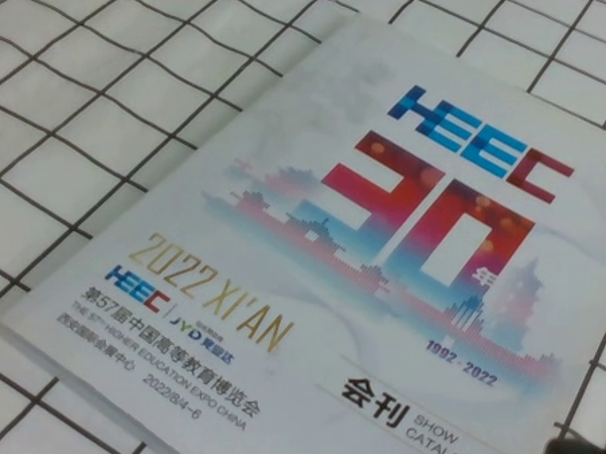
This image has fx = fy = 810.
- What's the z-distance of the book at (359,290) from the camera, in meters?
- about 0.375 m
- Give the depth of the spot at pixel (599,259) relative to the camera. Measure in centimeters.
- about 40.8 cm
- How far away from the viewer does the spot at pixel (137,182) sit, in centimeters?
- about 41.9 cm
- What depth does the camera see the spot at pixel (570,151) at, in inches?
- about 17.9 in
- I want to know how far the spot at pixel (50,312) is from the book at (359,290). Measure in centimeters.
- about 13.8 cm
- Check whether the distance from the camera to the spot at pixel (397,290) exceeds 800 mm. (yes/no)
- no
